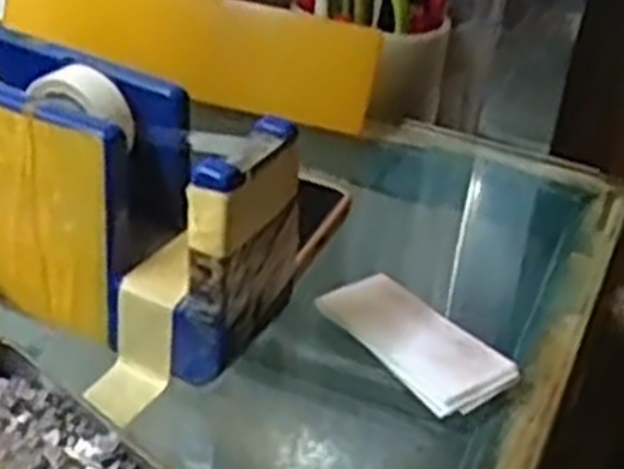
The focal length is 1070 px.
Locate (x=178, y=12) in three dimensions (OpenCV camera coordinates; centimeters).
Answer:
(-6.4, -10.7, 52.4)

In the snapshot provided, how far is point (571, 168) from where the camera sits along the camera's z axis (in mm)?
499

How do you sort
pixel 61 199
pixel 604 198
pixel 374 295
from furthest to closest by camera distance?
pixel 604 198, pixel 374 295, pixel 61 199

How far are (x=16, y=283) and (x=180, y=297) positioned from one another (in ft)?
0.214

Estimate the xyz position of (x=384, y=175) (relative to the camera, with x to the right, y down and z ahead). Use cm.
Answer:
(3.6, -2.9, 53.0)

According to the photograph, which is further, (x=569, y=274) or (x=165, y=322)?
(x=569, y=274)

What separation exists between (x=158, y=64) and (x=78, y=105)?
0.214 m

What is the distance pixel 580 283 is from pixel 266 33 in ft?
0.635

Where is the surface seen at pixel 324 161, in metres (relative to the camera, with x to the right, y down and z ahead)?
(0.006, -0.035, 0.525)

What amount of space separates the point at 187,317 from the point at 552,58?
45.0 cm

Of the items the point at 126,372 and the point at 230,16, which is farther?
the point at 230,16

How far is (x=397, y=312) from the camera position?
1.241ft

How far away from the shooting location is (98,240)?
0.336 m

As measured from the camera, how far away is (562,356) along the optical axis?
38.3 cm

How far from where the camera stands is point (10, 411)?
315 mm

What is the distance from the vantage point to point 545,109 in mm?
724

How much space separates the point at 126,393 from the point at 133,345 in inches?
0.63

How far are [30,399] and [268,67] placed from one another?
250mm

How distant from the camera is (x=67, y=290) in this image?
35.1 cm

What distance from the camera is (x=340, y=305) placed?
0.377m

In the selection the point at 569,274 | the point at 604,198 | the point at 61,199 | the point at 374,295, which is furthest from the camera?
the point at 604,198

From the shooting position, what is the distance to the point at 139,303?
0.339m

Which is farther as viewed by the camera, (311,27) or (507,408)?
(311,27)
